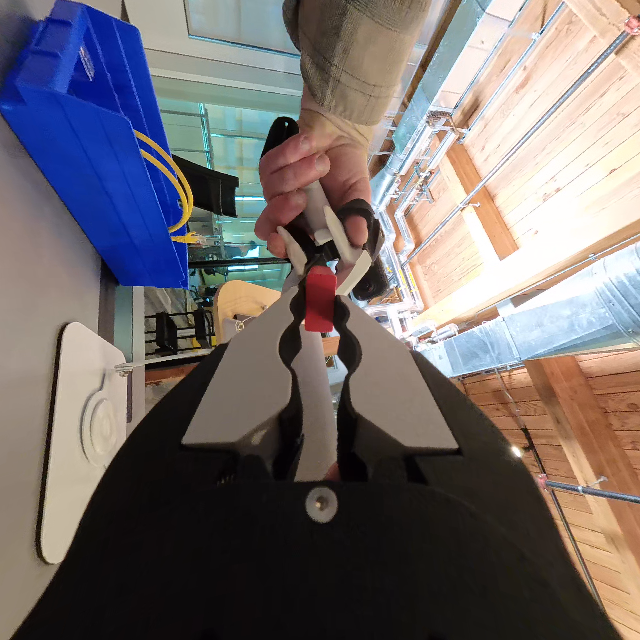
Say the depth of the white board at column 83, row 433. 28.5 centimeters
Give me the depth of the spot at column 205, row 141. 459.2 centimeters
Work out how far the spot at column 157, row 386 is from the camera's viewpoint. 301.4 centimeters
